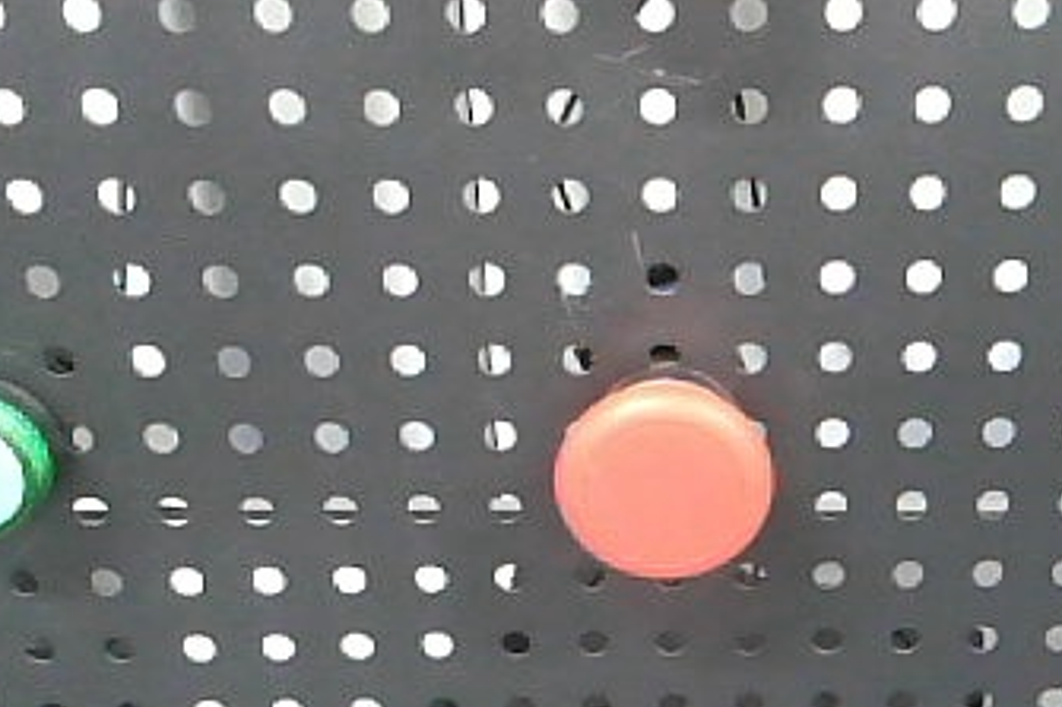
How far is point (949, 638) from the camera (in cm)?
31.6
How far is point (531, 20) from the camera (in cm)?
26.1
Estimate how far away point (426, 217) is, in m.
0.275
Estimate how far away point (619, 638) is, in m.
0.316
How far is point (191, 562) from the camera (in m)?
0.306
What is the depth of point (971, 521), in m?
0.303
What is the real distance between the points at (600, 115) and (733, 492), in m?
0.069
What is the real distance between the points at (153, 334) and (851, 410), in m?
0.129
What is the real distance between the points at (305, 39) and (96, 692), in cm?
14.6
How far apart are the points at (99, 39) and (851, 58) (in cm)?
12.7
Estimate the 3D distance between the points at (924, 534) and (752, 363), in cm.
4.9
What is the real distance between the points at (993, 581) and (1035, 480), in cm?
2.4
